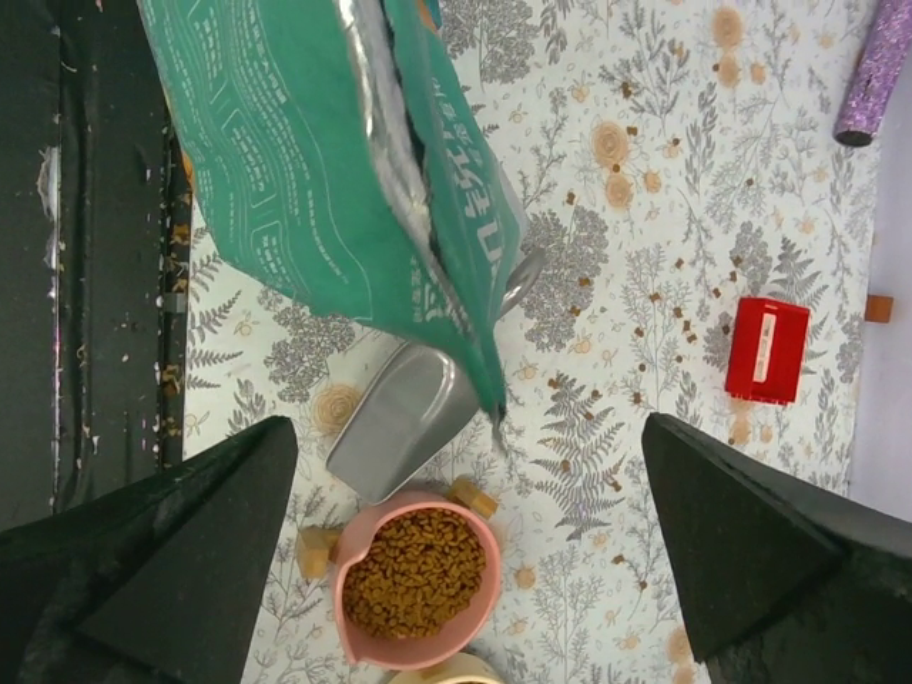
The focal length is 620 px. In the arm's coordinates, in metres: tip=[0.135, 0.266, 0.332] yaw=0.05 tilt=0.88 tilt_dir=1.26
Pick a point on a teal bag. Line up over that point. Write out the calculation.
Teal bag: at (342, 234)
Going straight down, the gripper lands at: (297, 345)
Error right in the image ≈ -0.023 m (measured in the arm's xy plane; from this camera angle, the point appears right of the landing spot)
Error up in the image ≈ 0.049 m
Image right, in the arm's axes = (cos(yaw), sin(yaw)) = (cos(0.05), sin(0.05)) = (0.999, 0.050)
Image up, in the arm's axes = (-sin(yaw), cos(yaw)) = (-0.050, 0.999)
Move = error right · image right + error up · image up = -0.023 · (0.999, 0.050) + 0.049 · (-0.050, 0.999) = (-0.025, 0.048) m
Goal = tip + move = (0.135, 0.266) + (-0.025, 0.048) = (0.110, 0.314) m
Distance to move = √((-0.025)² + 0.048²) = 0.054 m
Lined up before moving (within 0.02 m)? 0.054 ≥ 0.02, so no
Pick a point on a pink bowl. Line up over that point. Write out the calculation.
Pink bowl: at (396, 654)
Going straight down, the gripper lands at: (297, 345)
Error right in the image ≈ 0.061 m
Error up in the image ≈ -0.229 m
Image right, in the arm's axes = (cos(yaw), sin(yaw)) = (cos(0.05), sin(0.05)) = (0.999, 0.050)
Image up, in the arm's axes = (-sin(yaw), cos(yaw)) = (-0.050, 0.999)
Move = error right · image right + error up · image up = 0.061 · (0.999, 0.050) + (-0.229) · (-0.050, 0.999) = (0.072, -0.226) m
Goal = tip + move = (0.135, 0.266) + (0.072, -0.226) = (0.207, 0.040) m
Distance to move = √(0.072² + (-0.226)²) = 0.237 m
Lined up before moving (within 0.02 m)? 0.237 ≥ 0.02, so no
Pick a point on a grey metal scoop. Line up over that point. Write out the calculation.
Grey metal scoop: at (418, 406)
Going straight down, the gripper lands at: (297, 345)
Error right in the image ≈ 0.090 m
Error up in the image ≈ -0.050 m
Image right, in the arm's axes = (cos(yaw), sin(yaw)) = (cos(0.05), sin(0.05)) = (0.999, 0.050)
Image up, in the arm's axes = (-sin(yaw), cos(yaw)) = (-0.050, 0.999)
Move = error right · image right + error up · image up = 0.090 · (0.999, 0.050) + (-0.050) · (-0.050, 0.999) = (0.092, -0.045) m
Goal = tip + move = (0.135, 0.266) + (0.092, -0.045) = (0.227, 0.221) m
Distance to move = √(0.092² + (-0.045)²) = 0.102 m
Lined up before moving (within 0.02 m)? 0.102 ≥ 0.02, so no
